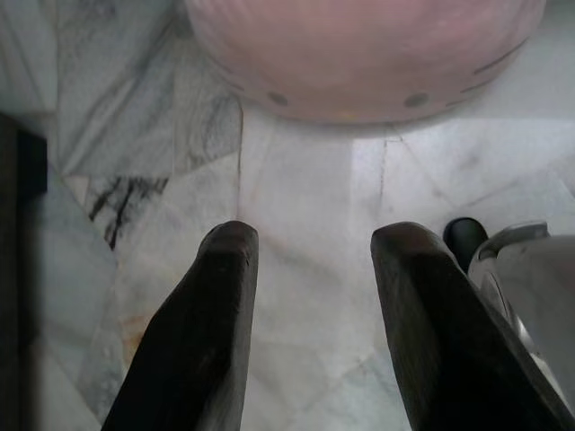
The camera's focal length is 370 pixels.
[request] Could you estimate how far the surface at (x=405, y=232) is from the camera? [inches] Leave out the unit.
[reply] 3.6
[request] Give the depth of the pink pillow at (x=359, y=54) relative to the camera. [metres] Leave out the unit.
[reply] 0.388
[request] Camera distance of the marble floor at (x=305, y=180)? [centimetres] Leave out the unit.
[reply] 63.7
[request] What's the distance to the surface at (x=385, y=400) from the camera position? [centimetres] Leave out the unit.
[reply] 62.6
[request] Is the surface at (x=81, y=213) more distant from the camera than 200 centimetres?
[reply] no
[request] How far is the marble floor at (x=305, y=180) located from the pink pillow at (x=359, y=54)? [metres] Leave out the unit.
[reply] 0.277
